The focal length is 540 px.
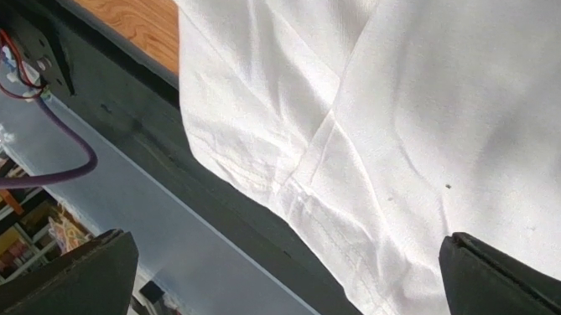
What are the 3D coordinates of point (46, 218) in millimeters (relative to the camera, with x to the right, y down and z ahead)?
(-1886, 493, 4360)

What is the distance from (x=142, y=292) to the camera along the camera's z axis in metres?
0.769

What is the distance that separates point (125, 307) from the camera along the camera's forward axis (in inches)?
5.75

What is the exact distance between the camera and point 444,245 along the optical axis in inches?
5.80

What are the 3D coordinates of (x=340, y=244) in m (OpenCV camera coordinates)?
(0.029, 0.042, 0.260)

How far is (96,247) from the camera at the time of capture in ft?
0.420

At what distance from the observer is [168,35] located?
267mm

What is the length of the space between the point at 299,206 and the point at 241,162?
1.53 inches

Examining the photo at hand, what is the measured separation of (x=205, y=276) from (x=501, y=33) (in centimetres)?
43.5

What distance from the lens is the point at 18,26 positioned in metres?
0.381

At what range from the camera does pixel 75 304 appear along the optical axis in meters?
0.111

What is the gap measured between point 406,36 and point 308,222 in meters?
0.130

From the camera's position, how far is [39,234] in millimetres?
4374

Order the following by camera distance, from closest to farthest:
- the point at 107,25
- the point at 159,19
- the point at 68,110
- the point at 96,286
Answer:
the point at 96,286 → the point at 159,19 → the point at 107,25 → the point at 68,110

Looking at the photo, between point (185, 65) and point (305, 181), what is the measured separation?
81 mm

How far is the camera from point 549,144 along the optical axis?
0.501 ft

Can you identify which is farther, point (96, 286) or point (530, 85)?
point (530, 85)

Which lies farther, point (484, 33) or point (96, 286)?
point (484, 33)

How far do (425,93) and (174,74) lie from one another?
6.33 inches

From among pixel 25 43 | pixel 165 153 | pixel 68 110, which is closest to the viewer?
pixel 165 153

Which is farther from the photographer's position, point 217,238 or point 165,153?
point 217,238

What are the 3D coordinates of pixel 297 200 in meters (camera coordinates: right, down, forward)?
(0.008, 0.021, 0.265)

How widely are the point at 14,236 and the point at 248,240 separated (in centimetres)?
447.9
